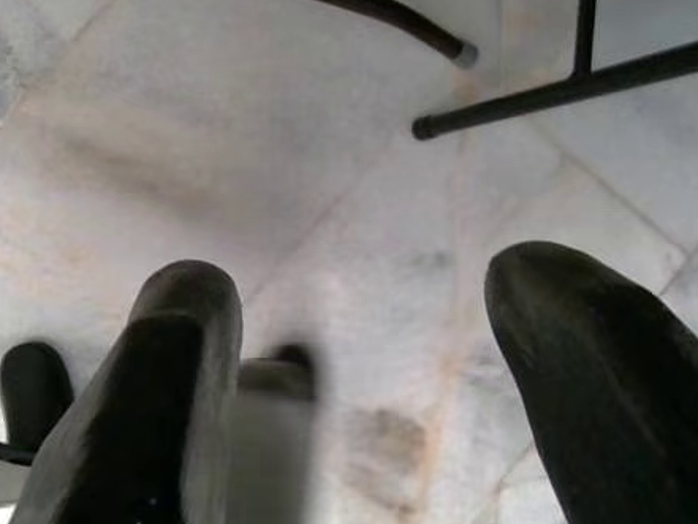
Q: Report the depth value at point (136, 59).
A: Approximately 65.9 centimetres.
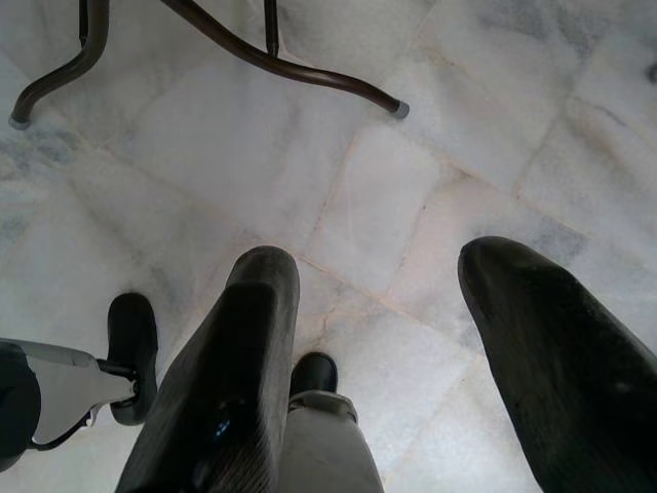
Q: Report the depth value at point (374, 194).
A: Approximately 65.7 centimetres.
